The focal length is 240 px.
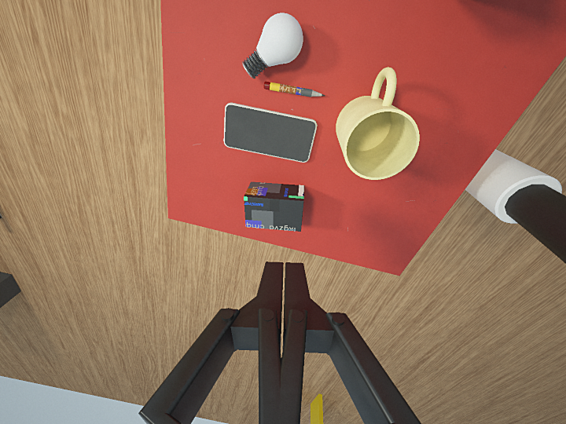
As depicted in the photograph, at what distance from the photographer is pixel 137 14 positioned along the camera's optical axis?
965mm

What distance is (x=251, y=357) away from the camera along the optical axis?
2.37m

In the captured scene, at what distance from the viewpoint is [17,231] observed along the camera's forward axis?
5.626ft

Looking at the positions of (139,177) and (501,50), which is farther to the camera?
(139,177)

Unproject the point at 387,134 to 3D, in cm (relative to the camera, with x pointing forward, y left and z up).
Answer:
(36.6, -16.0, 11.8)

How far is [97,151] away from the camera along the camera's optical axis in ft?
4.30

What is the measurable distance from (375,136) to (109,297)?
2.48 m

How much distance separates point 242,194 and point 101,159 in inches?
51.59

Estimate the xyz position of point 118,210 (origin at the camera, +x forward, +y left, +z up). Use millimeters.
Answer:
(1524, 1047, 7)

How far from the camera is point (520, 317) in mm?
1695

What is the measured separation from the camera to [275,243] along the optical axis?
1.684ft

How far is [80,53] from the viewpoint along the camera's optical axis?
1.06 m

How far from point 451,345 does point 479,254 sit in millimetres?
1004

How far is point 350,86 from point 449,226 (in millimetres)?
1342

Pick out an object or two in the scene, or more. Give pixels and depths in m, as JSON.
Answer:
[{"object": "phone", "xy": [269, 132], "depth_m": 0.379}, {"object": "mug", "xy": [377, 133], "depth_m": 0.369}, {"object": "box", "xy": [273, 206], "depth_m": 0.394}, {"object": "bulb", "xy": [275, 44], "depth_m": 0.282}, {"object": "pen", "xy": [291, 89], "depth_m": 0.342}]

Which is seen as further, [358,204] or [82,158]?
[82,158]

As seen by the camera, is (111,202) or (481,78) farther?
(111,202)

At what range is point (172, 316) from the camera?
2.11 meters
